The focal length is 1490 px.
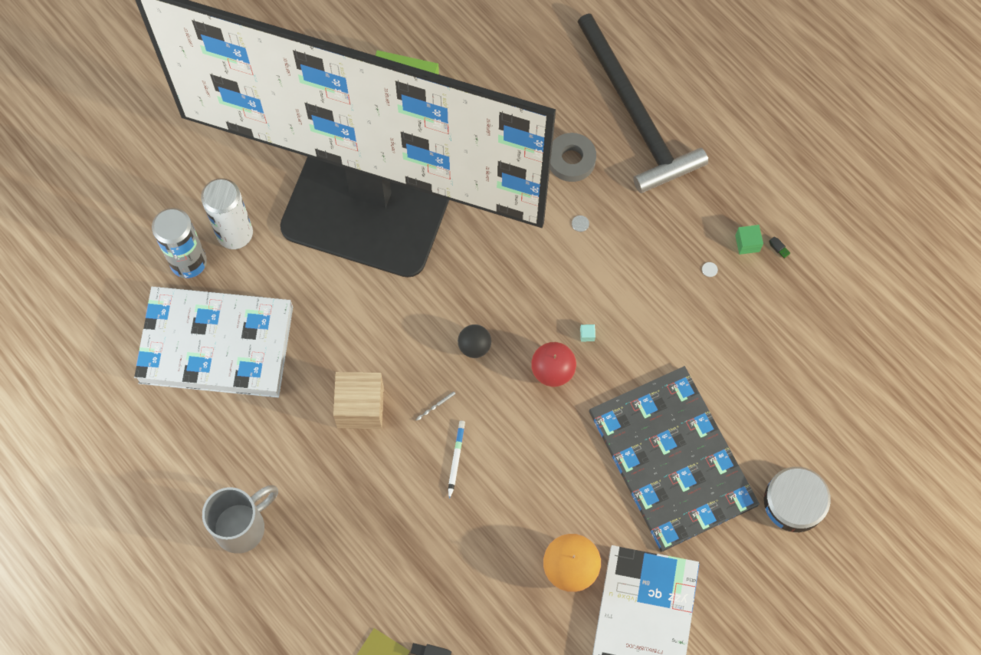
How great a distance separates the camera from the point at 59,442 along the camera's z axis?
2058mm

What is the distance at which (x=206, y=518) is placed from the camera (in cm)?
194.7

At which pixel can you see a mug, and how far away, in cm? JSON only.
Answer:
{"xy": [237, 518], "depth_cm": 202.0}

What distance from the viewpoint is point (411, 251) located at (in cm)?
214.9

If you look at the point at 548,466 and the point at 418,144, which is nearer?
the point at 418,144

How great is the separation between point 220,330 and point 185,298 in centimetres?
7.1

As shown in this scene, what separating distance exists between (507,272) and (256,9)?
22.80 inches

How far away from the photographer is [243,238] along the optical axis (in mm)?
2134

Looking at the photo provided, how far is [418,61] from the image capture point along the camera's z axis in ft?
7.241

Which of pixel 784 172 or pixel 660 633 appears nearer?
pixel 660 633

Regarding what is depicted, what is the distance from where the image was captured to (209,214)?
2.051m

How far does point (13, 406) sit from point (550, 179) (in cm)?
82.9

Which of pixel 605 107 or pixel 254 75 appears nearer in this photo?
pixel 254 75

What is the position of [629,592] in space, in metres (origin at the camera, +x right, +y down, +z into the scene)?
(0.184, 0.350, 1.975)

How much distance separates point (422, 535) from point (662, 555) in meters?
0.323

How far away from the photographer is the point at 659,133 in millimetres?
2228

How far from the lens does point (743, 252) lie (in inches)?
84.94

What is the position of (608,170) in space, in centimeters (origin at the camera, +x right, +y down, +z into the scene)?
(17.5, -23.1, 220.6)

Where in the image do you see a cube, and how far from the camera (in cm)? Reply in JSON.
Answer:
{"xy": [587, 333], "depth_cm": 209.9}
